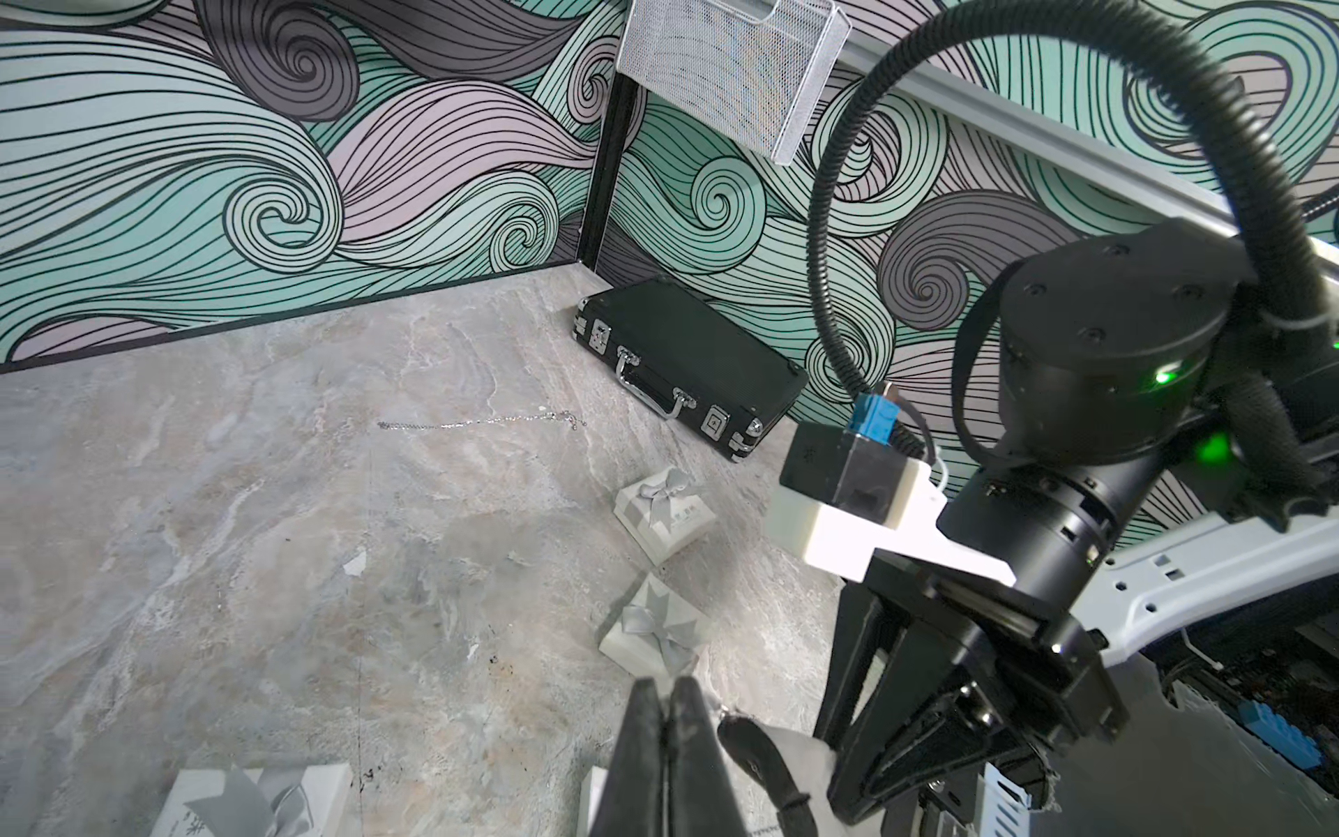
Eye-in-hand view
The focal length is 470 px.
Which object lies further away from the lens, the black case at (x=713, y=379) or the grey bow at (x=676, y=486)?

Between the black case at (x=713, y=379) and the grey bow at (x=676, y=486), the one lying at greater depth is the black case.

